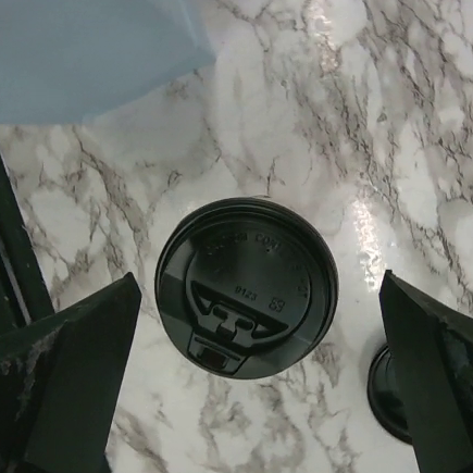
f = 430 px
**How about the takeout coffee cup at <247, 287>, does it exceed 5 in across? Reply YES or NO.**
NO

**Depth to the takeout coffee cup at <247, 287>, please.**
19.8 cm

